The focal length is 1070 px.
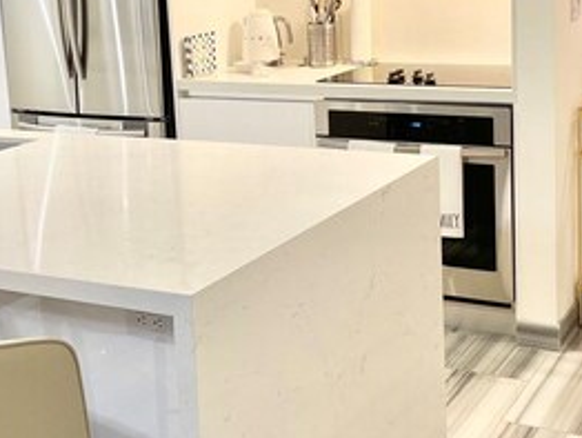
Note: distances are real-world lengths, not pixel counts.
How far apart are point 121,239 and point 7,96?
2821 millimetres

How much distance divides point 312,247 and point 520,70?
1.76 meters

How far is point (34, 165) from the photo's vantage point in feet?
8.60

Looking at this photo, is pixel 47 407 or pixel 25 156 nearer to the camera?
pixel 47 407

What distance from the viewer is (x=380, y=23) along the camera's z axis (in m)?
4.50

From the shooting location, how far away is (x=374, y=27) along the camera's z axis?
4.51 m

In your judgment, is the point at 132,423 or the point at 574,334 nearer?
the point at 132,423

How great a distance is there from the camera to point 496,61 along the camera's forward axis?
4335mm

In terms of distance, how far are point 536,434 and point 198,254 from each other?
1.67m

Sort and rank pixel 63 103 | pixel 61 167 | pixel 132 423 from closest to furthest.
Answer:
pixel 132 423 < pixel 61 167 < pixel 63 103

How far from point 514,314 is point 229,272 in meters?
2.28

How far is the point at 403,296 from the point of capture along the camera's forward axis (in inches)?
96.6

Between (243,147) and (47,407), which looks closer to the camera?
(47,407)

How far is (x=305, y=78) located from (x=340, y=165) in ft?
5.63

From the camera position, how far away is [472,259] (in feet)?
12.7

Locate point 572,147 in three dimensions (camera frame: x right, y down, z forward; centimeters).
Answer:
(97, -25, 371)

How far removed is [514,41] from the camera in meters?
3.50

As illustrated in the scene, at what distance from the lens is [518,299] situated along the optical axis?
150 inches

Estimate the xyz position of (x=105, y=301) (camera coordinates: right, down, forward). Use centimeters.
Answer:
(-30, 13, 174)

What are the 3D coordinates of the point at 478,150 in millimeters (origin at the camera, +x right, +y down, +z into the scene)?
(653, -241, 3721)

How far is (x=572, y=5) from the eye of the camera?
3.63m

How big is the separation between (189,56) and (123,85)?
12.0 inches

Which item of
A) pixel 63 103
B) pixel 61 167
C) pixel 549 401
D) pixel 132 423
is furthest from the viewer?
pixel 63 103
